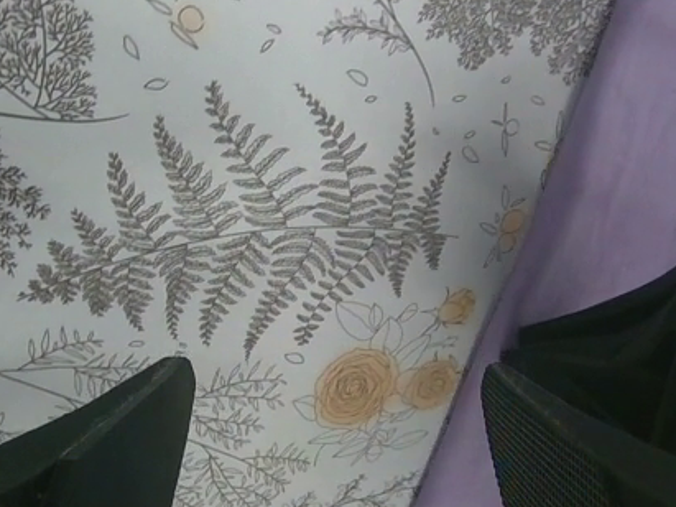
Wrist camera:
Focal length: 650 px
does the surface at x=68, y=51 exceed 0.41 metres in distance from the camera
No
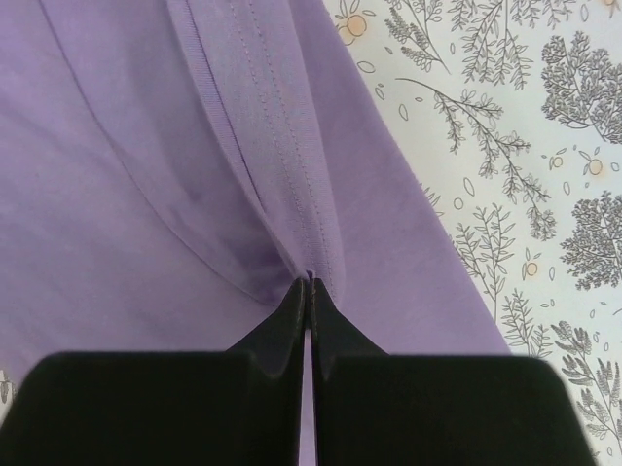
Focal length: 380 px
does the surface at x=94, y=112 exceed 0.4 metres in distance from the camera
No
